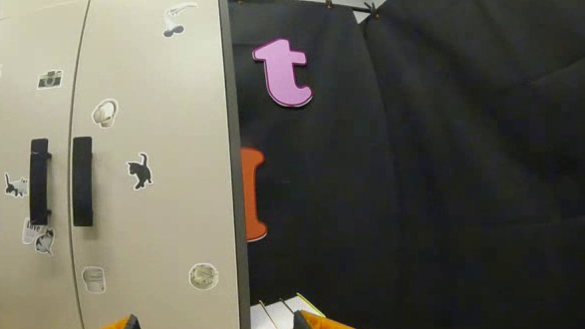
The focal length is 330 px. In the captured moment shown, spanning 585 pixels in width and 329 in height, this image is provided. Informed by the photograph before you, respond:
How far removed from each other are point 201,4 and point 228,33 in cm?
9.3

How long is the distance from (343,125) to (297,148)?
0.184m

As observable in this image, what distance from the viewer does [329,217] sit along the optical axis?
0.970 m

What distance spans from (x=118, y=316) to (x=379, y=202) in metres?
0.835

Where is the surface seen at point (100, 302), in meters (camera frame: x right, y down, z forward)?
(-0.281, 0.247, 0.381)

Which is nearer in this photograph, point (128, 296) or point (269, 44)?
point (128, 296)

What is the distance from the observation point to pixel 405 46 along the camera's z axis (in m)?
1.026

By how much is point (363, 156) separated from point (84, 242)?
857 millimetres

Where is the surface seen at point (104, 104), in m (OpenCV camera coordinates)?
(-0.289, -0.111, 0.427)

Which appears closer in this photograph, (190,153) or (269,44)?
(190,153)

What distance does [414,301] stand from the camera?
906 millimetres

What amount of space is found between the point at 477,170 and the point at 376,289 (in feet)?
1.687

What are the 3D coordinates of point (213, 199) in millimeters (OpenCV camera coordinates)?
(-113, 59, 450)

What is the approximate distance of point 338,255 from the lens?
0.949 m

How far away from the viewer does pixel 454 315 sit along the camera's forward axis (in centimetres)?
76.1

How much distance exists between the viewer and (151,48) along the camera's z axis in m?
0.465

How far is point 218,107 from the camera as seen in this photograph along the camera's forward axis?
476mm

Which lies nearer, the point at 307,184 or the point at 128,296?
the point at 128,296

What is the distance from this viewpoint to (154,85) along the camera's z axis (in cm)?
45.4

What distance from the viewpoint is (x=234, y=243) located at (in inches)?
17.65

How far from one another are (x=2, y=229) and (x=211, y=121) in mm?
413
